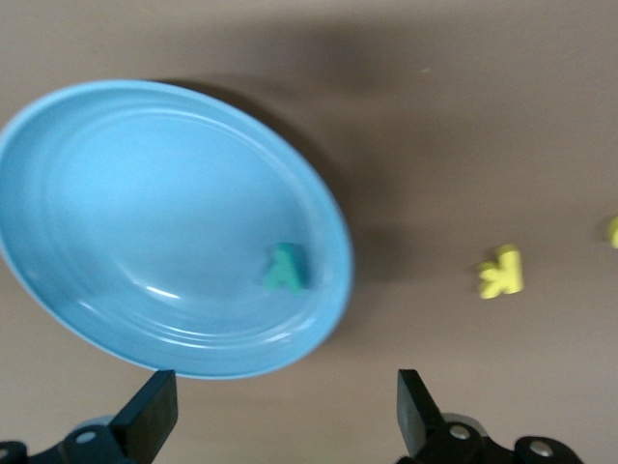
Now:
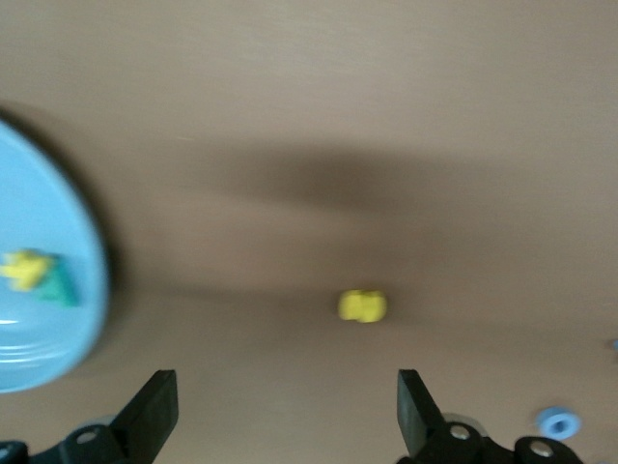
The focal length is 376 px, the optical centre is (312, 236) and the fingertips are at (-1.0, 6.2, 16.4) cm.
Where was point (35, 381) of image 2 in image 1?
[293, 358]
